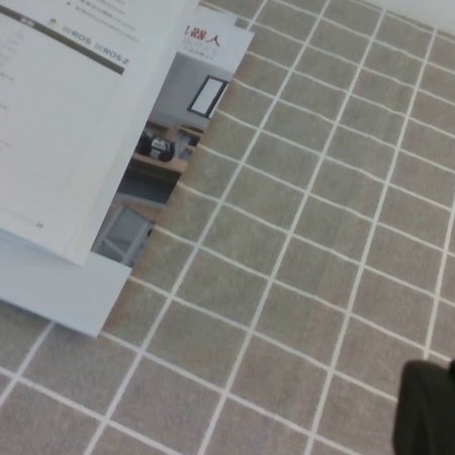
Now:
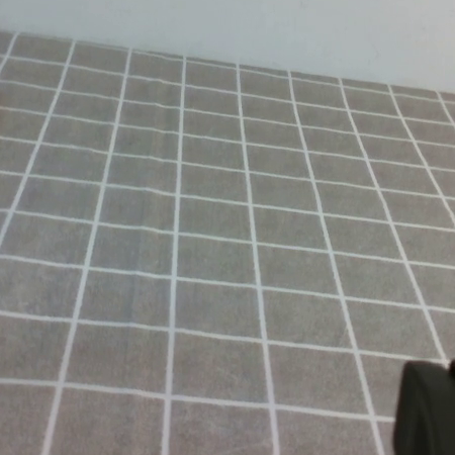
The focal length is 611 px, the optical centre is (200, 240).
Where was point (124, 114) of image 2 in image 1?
[359, 83]
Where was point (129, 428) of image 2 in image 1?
[295, 384]
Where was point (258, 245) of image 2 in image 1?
[448, 254]
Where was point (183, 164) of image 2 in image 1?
[400, 151]
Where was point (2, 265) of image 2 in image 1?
[226, 212]
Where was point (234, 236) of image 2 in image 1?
[428, 239]
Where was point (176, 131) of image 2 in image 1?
[403, 113]
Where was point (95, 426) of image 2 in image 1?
[270, 373]
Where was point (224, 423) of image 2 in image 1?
[371, 408]
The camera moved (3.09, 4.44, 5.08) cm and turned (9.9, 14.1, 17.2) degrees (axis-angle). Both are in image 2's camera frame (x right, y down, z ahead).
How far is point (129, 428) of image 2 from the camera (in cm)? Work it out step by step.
Match in image 1: (295, 384)
Lens distortion: small
Corrected for the turn = (295, 384) rotated by (-9.9, -14.1, -17.2) degrees = (203, 483)
Parallax in x = 203 - 129 = 74 px
Pixels from centre = 203 - 200 = 3 px
Depth = (focal length * move right - pixels from centre * move ahead) / parallax = (611 * 3.09 - 3 * 5.08) / 74 = (1887.99 - 15.24) / 74 = 1872.75 / 74 = 25.3 cm
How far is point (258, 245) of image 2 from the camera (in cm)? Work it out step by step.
Match in image 1: (448, 254)
Lens distortion: small
Corrected for the turn = (448, 254) rotated by (-9.9, -14.1, -17.2) degrees = (298, 307)
Parallax in y = 307 - 245 = 62 px
Pixels from centre = 307 - 240 = 67 px
Depth = (focal length * move down - pixels from centre * move ahead) / parallax = (611 * 4.44 - 67 * 5.08) / 62 = (2712.84 - 340.36) / 62 = 2372.48 / 62 = 38.3 cm
